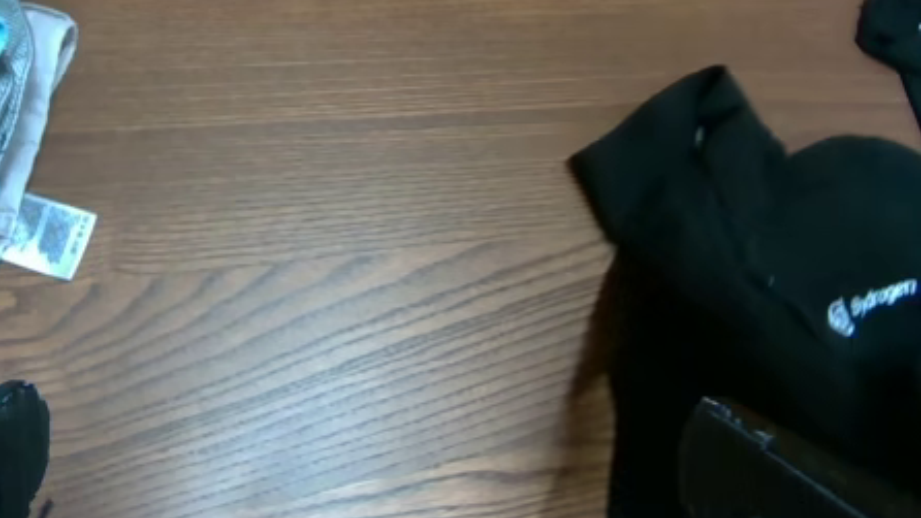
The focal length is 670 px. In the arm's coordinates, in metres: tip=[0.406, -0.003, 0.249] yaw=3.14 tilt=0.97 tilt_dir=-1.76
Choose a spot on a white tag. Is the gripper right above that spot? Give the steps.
White tag: at (52, 230)
Spot straight below the gripper: (224, 501)
Offset right in the picture ≈ -0.100 m
Offset up in the picture ≈ 0.125 m
Picture right, in the arm's axes = (cos(yaw), sin(yaw)) = (cos(3.14), sin(3.14)) = (-1.000, 0.002)
Picture up, in the arm's axes = (-sin(yaw), cos(yaw)) = (-0.002, -1.000)
Move = offset right × picture right + offset up × picture up = -0.100 × (-1.000, 0.002) + 0.125 × (-0.002, -1.000) = (0.100, -0.125) m
Target = tip + move = (0.406, -0.003) + (0.100, -0.125) = (0.506, -0.128) m
Distance to move = √(0.100² + (-0.125)²) = 0.160 m
Lined up (within 0.02 m)? 0.160 ≥ 0.02, so no
